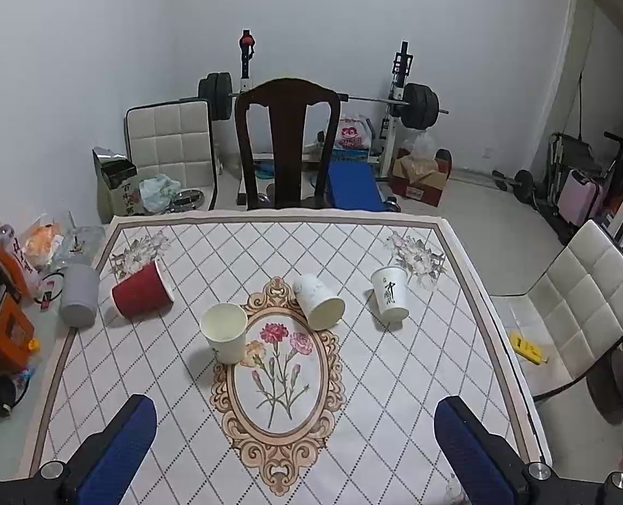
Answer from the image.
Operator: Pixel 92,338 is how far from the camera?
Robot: 21.0 in
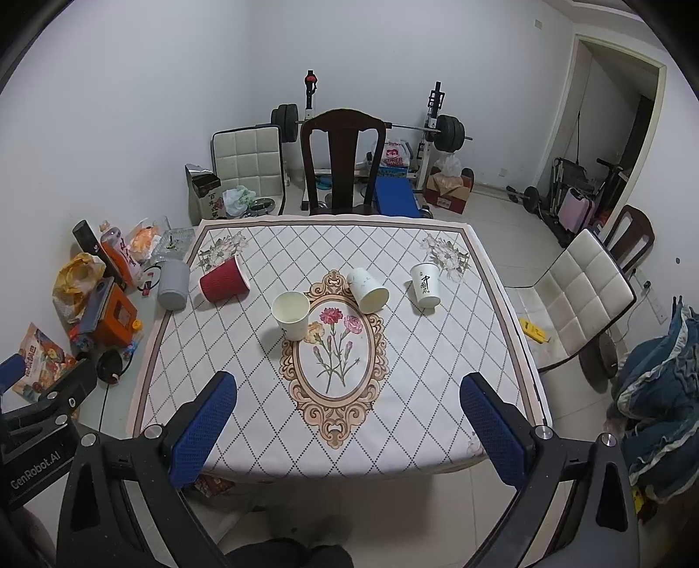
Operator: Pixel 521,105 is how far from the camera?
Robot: 67.3 in
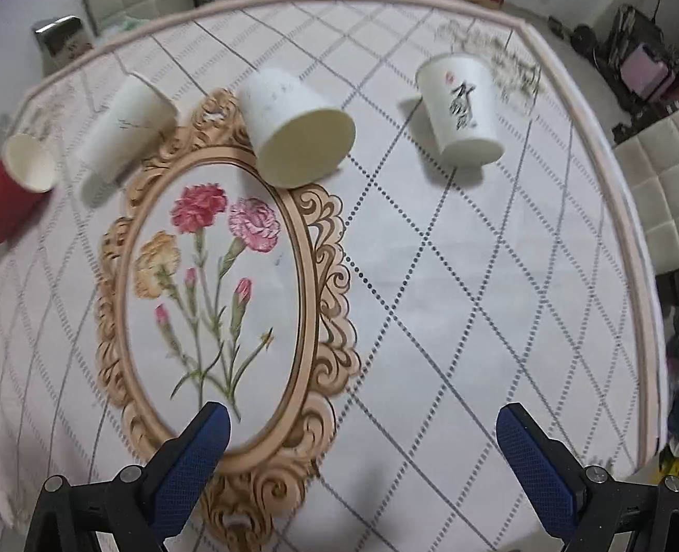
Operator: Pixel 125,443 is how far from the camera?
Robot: 7.4 in
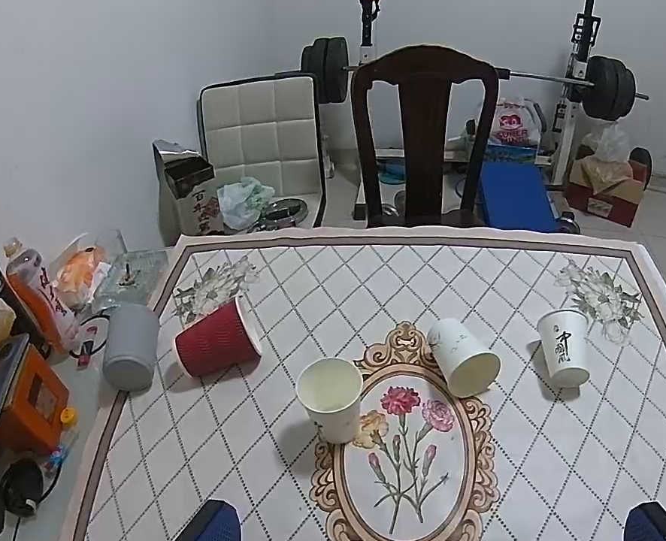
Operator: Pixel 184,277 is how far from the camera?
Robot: 32.2 in
